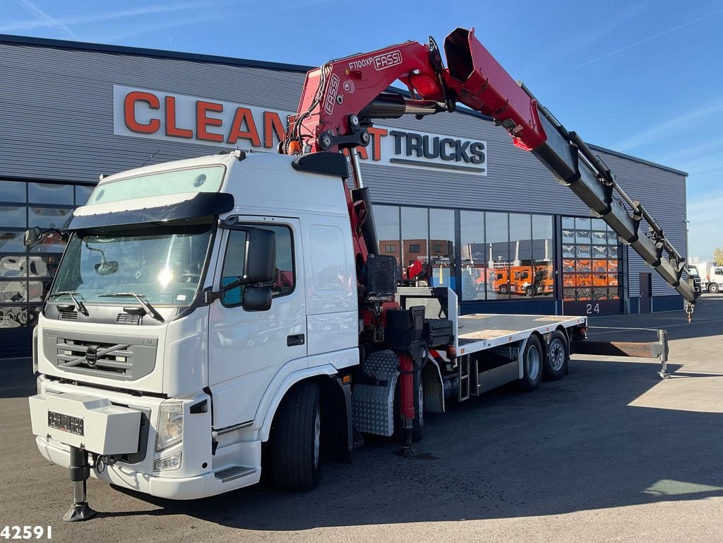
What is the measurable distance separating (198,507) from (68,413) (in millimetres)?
1397

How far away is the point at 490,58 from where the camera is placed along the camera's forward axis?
762cm

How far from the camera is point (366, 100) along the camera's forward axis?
21.8ft

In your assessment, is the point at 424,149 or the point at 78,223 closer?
the point at 78,223

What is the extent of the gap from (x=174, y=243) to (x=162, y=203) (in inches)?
14.2

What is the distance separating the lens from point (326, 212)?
5.42m

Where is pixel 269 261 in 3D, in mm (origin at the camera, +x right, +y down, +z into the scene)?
(-710, -73, 4262)

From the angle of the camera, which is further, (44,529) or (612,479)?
(612,479)

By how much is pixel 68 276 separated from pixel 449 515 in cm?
390

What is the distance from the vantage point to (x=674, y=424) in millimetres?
7418

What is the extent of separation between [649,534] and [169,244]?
14.1 ft

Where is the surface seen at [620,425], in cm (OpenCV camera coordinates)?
(344, 205, 736)

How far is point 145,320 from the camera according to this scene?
160 inches

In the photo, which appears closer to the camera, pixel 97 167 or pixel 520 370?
pixel 520 370

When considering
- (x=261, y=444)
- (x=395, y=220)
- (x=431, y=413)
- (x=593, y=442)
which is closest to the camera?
(x=261, y=444)

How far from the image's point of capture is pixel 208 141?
16328 mm

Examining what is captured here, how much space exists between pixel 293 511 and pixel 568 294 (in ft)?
78.0

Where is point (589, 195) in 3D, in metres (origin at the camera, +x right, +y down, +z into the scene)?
(3.91, -1.30, 9.51)

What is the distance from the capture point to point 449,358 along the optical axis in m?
7.32

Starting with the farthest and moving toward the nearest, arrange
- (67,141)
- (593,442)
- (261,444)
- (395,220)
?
(395,220) > (67,141) > (593,442) > (261,444)

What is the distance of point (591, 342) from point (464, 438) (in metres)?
5.53

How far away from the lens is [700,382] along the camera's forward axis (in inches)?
411

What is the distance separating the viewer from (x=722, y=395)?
918 cm
